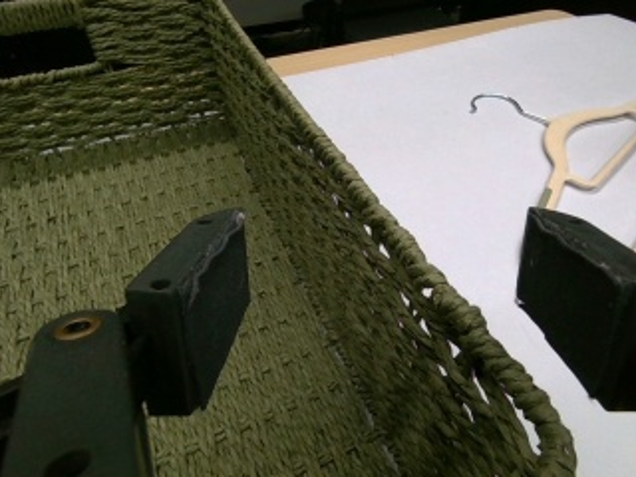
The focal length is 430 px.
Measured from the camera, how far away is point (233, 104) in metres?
0.334

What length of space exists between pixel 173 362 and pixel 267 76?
0.175 m

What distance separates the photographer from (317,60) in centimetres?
53.9

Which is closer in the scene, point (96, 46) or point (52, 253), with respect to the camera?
point (52, 253)

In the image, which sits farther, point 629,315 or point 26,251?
point 26,251

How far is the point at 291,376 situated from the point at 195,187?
177mm

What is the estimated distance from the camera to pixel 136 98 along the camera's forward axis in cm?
36.8

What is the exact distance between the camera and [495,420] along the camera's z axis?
0.101 metres

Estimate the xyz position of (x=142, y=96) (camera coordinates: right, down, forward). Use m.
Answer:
(-0.143, -0.117, 0.368)

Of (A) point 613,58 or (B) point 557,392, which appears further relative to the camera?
(A) point 613,58

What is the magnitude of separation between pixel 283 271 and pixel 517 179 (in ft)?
0.689

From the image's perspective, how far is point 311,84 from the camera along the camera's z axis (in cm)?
46.8

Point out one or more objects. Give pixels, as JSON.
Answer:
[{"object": "hanger", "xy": [559, 140]}]

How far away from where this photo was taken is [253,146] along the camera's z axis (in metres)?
0.304

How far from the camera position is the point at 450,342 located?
118 mm

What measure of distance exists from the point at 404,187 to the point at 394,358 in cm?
20.4

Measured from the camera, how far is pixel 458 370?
0.114 meters

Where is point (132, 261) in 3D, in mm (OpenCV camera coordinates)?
(-117, 15, 286)
